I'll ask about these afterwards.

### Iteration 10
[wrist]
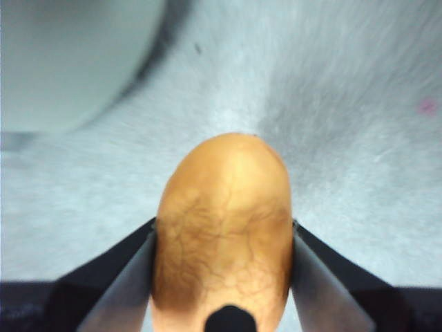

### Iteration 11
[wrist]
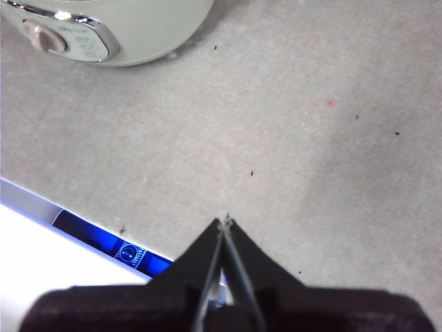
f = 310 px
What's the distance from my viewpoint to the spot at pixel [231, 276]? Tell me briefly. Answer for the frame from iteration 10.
89mm, roughly.

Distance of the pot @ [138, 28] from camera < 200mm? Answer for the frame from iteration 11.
no

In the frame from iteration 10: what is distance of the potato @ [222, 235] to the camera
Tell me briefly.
About 91mm.

